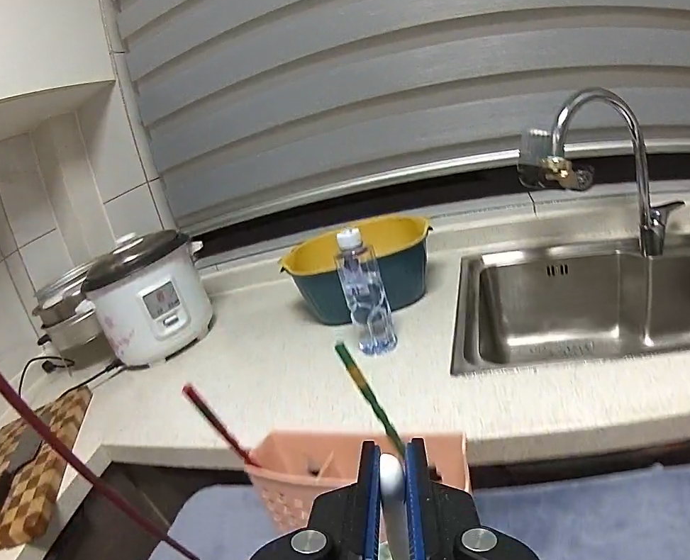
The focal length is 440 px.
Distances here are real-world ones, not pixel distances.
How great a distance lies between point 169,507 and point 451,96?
3.212 ft

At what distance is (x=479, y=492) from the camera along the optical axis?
0.400m

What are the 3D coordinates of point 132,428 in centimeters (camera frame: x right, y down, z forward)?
(-35.9, 22.9, 63.8)

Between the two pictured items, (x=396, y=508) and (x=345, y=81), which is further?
(x=345, y=81)

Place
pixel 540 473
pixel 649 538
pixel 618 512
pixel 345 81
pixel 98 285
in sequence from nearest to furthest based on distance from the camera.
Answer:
pixel 649 538, pixel 618 512, pixel 540 473, pixel 98 285, pixel 345 81

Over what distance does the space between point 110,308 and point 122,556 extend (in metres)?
0.463

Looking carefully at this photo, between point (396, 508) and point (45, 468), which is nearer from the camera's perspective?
point (396, 508)

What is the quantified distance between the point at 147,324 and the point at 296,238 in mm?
454

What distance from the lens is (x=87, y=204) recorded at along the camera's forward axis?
1.111m

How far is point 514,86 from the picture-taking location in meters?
0.819

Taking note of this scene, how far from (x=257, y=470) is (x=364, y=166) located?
770mm

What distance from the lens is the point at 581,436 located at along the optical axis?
1.245ft

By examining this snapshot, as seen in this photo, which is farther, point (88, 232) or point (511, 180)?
point (88, 232)

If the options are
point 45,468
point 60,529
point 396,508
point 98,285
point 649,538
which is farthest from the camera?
point 98,285

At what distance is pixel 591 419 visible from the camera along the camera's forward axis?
38.3 cm

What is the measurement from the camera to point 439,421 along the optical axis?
0.457 metres

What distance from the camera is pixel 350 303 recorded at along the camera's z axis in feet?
2.035

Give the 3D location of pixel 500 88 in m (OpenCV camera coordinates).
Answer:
(0.312, -0.416, 0.830)

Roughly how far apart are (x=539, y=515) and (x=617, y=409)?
0.141 metres

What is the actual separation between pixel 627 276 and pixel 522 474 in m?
0.561

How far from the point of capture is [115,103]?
102.3 cm

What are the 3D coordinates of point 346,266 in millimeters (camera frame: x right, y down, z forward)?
(2, -18, 601)

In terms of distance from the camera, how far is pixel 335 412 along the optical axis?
530 millimetres
